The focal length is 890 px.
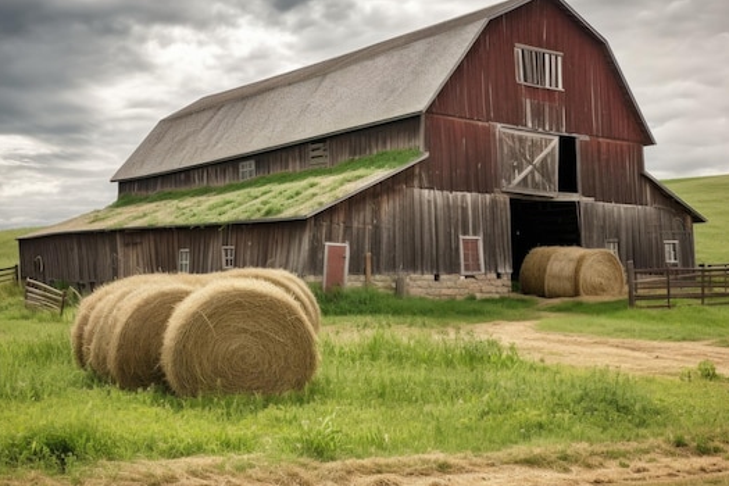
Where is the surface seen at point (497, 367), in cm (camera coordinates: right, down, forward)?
(207, 193, 1380)

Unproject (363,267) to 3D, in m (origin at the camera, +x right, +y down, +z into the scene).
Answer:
(-0.04, 0.75, 27.33)

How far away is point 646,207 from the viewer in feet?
118

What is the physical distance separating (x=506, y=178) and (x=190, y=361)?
21843 millimetres

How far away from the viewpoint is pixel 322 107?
35.7 metres

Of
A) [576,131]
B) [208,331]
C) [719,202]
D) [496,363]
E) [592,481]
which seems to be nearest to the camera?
[592,481]

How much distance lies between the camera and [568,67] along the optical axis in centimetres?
3336

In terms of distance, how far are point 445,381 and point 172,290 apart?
13.0ft

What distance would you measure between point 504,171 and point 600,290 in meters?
5.52

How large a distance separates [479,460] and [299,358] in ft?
12.6

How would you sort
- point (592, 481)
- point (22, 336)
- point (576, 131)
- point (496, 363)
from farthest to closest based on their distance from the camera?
point (576, 131)
point (22, 336)
point (496, 363)
point (592, 481)

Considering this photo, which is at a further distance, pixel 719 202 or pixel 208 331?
pixel 719 202

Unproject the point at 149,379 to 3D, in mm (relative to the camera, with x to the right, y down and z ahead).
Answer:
(-2942, 1870, 12131)

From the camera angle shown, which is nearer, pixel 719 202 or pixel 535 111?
pixel 535 111

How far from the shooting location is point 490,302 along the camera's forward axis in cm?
2874

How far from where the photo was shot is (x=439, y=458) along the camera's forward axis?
8.21 meters

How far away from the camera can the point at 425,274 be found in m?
28.7

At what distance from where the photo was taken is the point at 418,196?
94.6 ft

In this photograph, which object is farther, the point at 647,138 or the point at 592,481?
the point at 647,138

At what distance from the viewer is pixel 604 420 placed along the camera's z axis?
10.1 meters

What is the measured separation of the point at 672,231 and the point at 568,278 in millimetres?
10181

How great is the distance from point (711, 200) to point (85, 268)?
49595 mm

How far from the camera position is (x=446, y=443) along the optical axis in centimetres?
895
